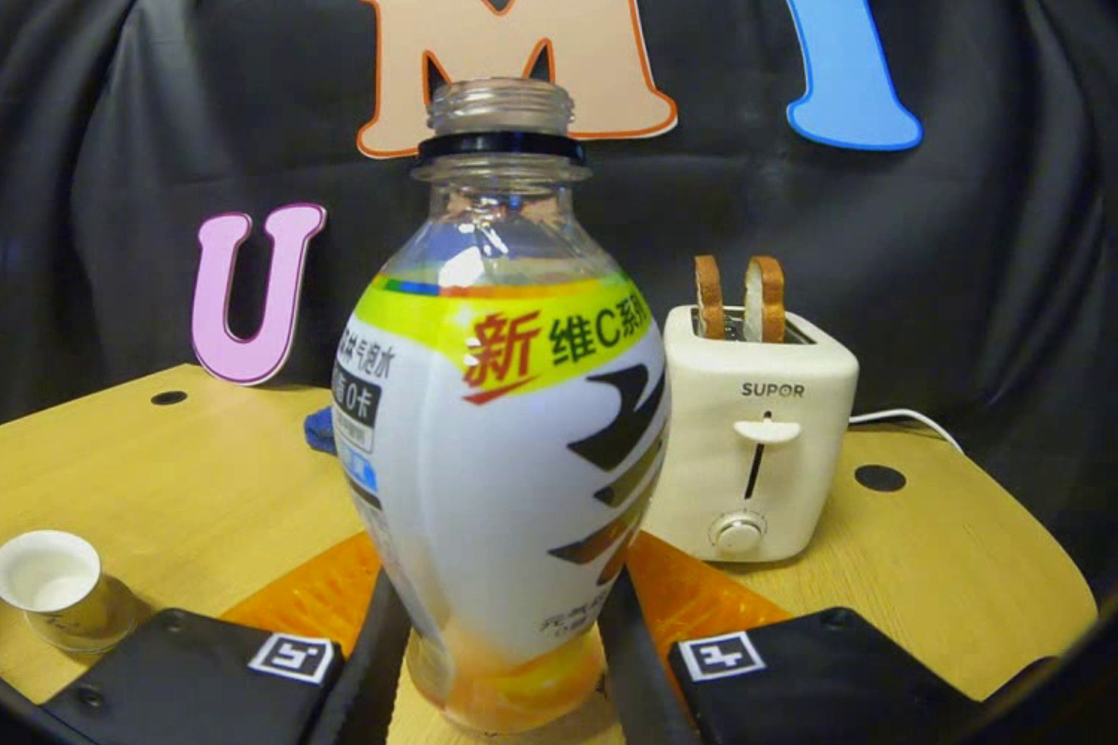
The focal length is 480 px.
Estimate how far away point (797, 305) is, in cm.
45.0
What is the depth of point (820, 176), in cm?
41.8
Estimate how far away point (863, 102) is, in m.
0.371
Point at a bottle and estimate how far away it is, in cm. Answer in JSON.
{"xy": [499, 379], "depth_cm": 6.1}
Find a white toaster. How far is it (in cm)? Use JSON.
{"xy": [757, 391], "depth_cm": 21.2}
